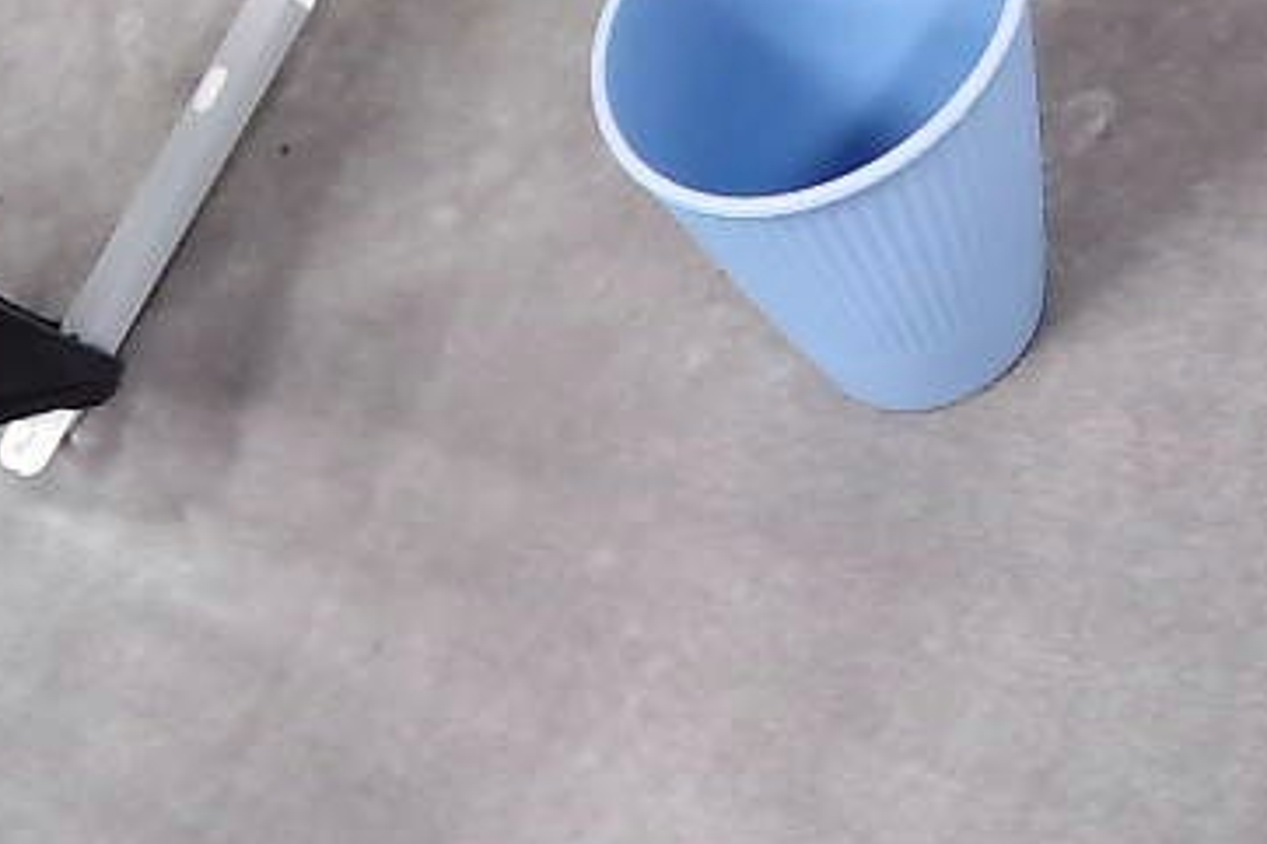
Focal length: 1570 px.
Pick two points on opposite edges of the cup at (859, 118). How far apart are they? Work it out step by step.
True span ≈ 8.0 cm
Edge pixels: (602, 135), (1035, 108)
Apparent span = √((1035 − 602)² + (135 − 108)²) = 434 px
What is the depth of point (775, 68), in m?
0.35
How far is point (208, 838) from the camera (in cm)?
42.2
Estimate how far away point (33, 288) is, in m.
0.52
